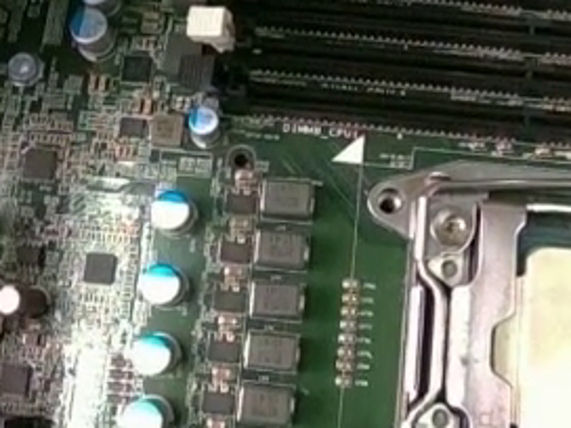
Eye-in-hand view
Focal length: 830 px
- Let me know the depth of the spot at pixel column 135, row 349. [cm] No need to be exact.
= 16
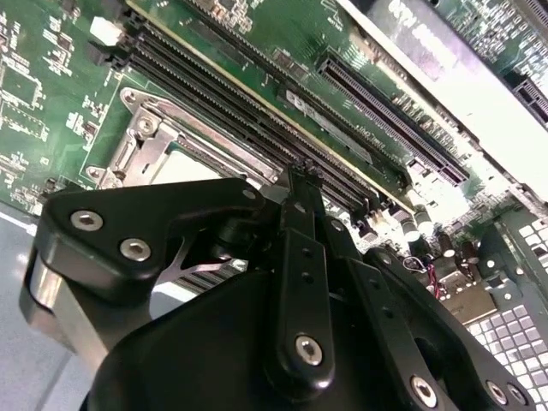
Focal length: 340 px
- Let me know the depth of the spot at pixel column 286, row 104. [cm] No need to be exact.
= 13
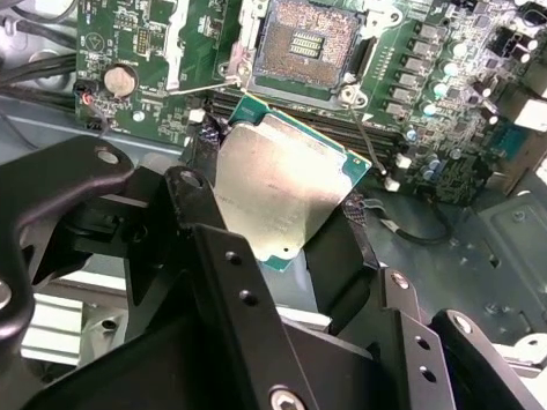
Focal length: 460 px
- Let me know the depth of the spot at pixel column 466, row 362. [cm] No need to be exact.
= 11
